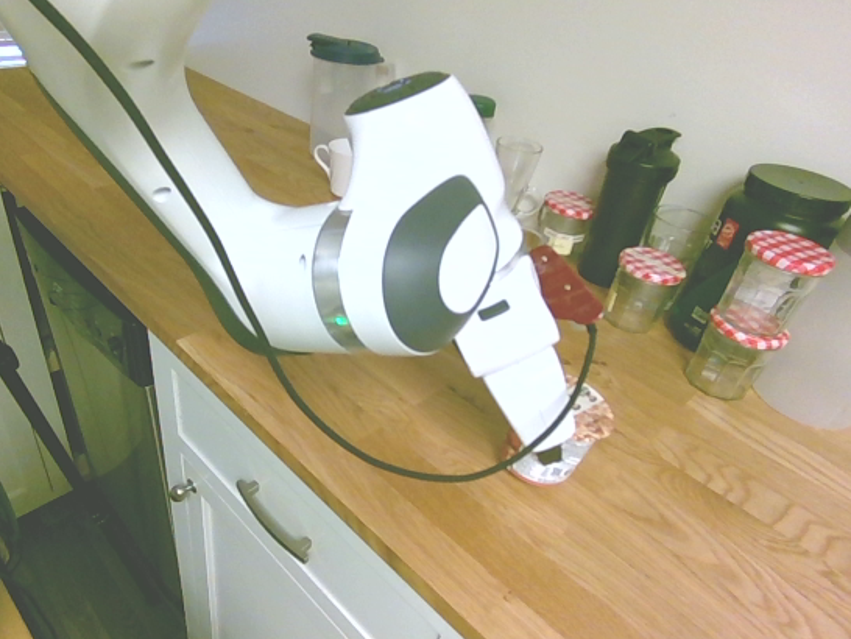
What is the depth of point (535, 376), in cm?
40.1
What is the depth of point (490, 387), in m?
0.409
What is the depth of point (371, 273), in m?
0.316
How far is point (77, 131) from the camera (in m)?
0.305
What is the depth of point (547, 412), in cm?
40.9
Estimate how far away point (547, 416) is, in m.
0.411
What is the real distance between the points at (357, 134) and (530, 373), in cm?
18.7
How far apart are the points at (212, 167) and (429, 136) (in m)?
0.124
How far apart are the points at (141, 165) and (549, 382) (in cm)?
27.8
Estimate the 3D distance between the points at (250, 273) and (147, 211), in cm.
6.8
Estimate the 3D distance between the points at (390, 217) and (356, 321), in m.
0.059
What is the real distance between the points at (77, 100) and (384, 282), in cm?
16.3
